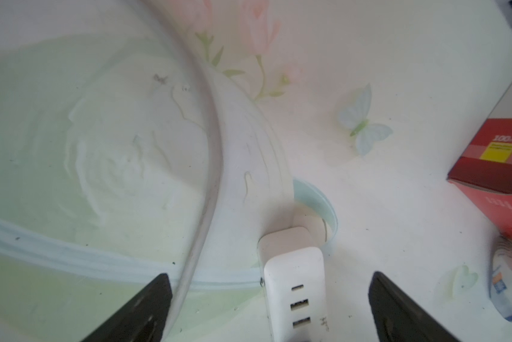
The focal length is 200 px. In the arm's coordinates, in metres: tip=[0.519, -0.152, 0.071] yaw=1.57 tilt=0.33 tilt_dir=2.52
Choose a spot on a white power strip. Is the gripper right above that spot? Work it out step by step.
White power strip: pixel (289, 255)
Spot straight below the gripper: (258, 231)
Error right in the picture ~ 0.017 m
Error up in the picture ~ -0.006 m
Picture right, in the arm's axes = (cos(yaw), sin(yaw)) = (cos(1.57), sin(1.57)) = (0.001, 1.000)
Picture up, in the arm's axes = (-sin(yaw), cos(yaw)) = (-1.000, 0.001)
Move = error right * picture right + error up * picture up = 0.017 * (0.001, 1.000) + (-0.006) * (-1.000, 0.001) = (0.006, 0.017) m
Goal = tip + move = (0.519, -0.152) + (0.006, 0.017) = (0.525, -0.135) m
Distance to move = sqrt(0.006**2 + 0.017**2) = 0.018 m
Lined up (within 0.02 m)? 0.018 < 0.02, so yes
